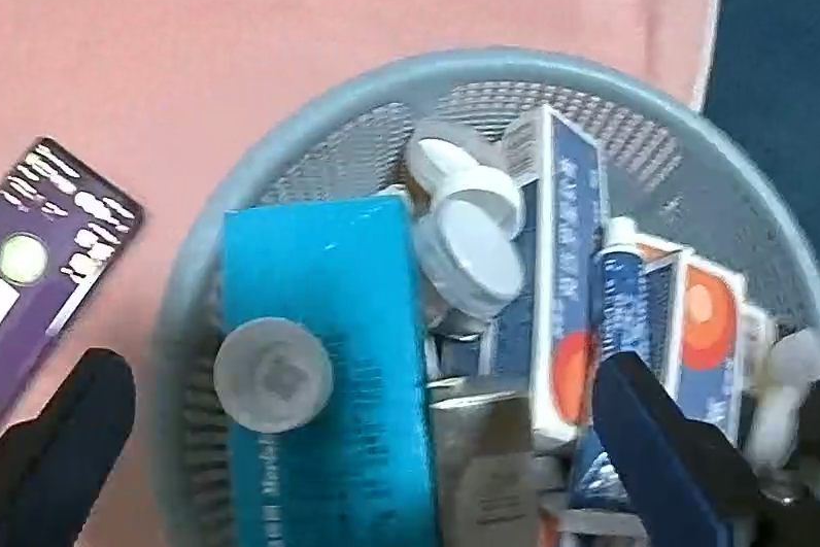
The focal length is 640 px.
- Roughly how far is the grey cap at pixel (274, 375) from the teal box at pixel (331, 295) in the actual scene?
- about 1.2in
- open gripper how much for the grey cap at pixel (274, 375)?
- about 1.1in
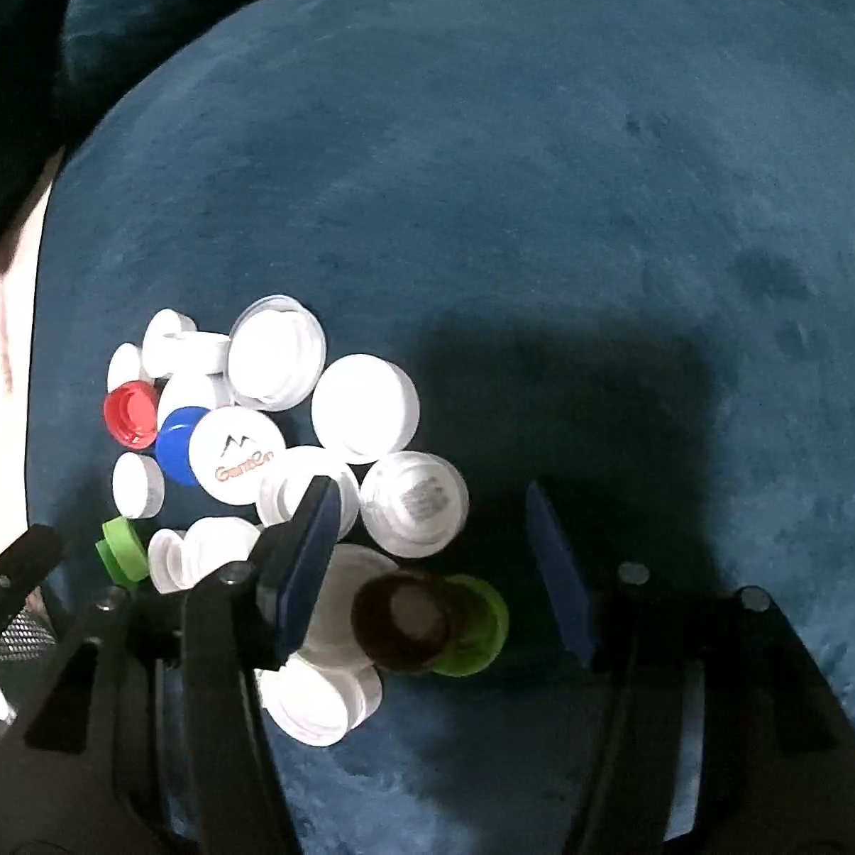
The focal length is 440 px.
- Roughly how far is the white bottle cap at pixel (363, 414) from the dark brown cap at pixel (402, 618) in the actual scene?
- about 2.3in
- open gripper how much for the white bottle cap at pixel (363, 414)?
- about 1.3in
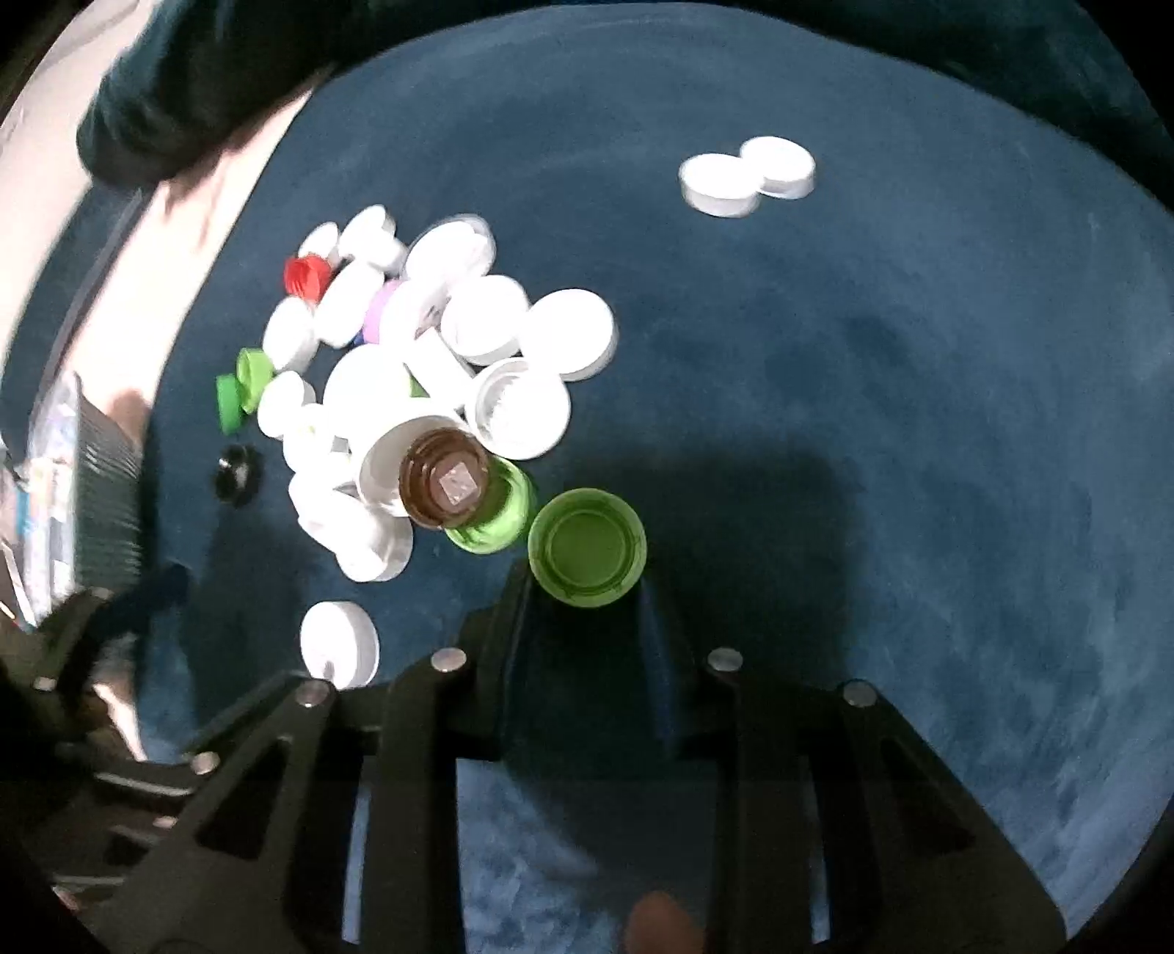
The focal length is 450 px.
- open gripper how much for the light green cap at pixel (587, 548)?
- about 1.2in
